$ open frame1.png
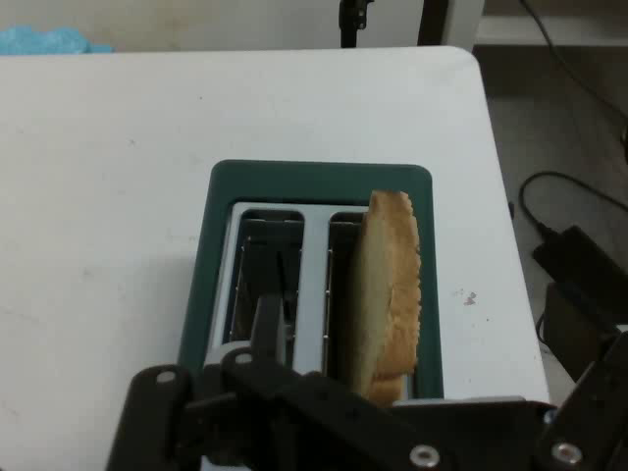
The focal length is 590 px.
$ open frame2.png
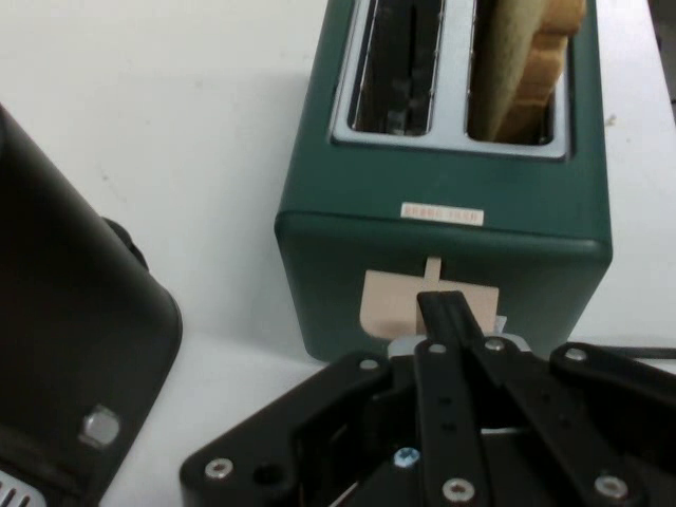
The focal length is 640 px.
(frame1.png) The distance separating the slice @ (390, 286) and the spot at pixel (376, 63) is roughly 441 mm.
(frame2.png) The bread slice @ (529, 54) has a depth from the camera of 259 mm.
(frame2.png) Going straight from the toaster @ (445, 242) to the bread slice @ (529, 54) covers 87 mm.
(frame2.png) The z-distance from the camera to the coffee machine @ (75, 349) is 295 mm.
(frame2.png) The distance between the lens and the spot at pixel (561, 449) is 103 mm.
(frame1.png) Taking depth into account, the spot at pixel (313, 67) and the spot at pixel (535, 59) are 1071 mm apart.
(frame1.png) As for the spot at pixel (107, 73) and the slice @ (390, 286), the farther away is the spot at pixel (107, 73).
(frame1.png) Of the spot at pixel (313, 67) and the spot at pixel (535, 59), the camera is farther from the spot at pixel (535, 59).
